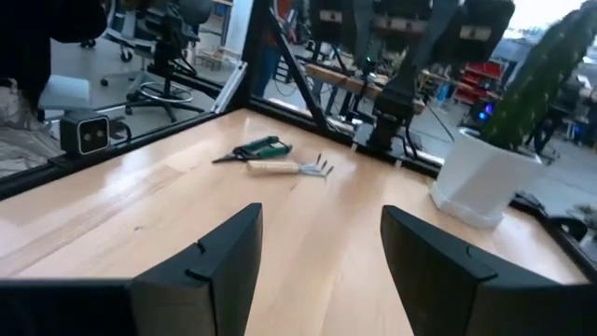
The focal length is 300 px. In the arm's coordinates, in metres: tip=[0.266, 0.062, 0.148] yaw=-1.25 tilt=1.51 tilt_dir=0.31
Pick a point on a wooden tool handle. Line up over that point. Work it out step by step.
Wooden tool handle: at (270, 167)
Spot straight below the gripper: below the picture
Error right in the picture ≈ -0.015 m
Error up in the picture ≈ 0.349 m
Picture right, in the arm's axes = (cos(yaw), sin(yaw)) = (cos(-1.25), sin(-1.25)) = (0.315, -0.949)
Picture up, in the arm's axes = (-sin(yaw), cos(yaw)) = (0.949, 0.315)
Move = error right × picture right + error up × picture up = -0.015 × (0.315, -0.949) + 0.349 × (0.949, 0.315) = (0.326, 0.124) m
New position = tip + move = (0.266, 0.062) + (0.326, 0.124) = (0.592, 0.186) m
Length of the move = √(0.326² + 0.124²) = 0.349 m
Lined up to begin with (within 0.02 m)? 0.349 ≥ 0.02, so no
